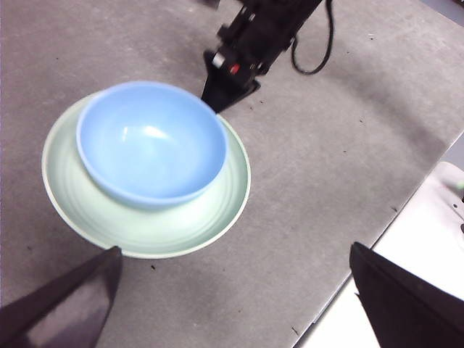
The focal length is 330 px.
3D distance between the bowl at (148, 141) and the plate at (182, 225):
9.0 centimeters
